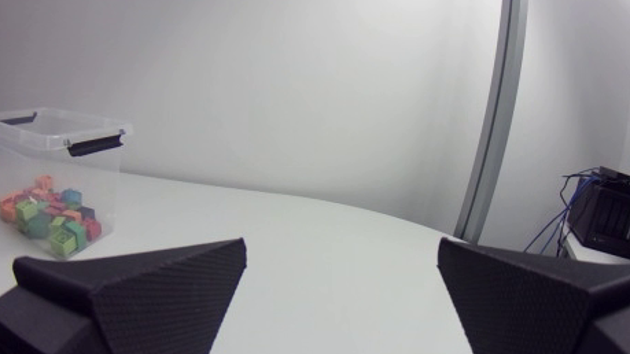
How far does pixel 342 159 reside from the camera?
836 millimetres

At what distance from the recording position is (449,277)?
92 millimetres

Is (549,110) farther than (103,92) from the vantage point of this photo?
Yes

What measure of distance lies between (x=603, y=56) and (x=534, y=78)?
588 millimetres

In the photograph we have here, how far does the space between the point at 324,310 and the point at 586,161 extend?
1.39m

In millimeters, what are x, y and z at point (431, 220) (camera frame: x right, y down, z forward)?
(367, 140, 936)

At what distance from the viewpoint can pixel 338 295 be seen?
411 mm

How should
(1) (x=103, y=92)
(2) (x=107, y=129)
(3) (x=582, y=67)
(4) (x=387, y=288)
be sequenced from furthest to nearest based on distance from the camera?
(3) (x=582, y=67) → (1) (x=103, y=92) → (4) (x=387, y=288) → (2) (x=107, y=129)

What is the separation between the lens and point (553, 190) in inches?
39.58

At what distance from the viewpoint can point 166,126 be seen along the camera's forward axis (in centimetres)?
73.5

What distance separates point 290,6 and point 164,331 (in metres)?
0.80

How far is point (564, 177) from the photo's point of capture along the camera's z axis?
100.2 cm

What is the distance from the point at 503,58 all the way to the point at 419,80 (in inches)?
10.21

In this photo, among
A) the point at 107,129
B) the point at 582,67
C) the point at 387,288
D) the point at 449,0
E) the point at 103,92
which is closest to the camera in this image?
the point at 107,129

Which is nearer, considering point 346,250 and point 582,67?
point 346,250

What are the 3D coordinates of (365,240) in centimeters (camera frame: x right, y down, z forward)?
(9.9, 12.7, 60.5)

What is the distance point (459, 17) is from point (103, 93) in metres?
1.04

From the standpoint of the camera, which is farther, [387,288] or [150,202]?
[150,202]

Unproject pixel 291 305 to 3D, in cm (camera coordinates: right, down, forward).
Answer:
(-3.2, 16.2, 37.3)

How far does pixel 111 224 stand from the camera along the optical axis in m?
0.44

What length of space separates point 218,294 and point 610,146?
177.8 centimetres

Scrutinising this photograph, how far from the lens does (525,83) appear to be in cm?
86.3

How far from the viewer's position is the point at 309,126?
0.80 meters
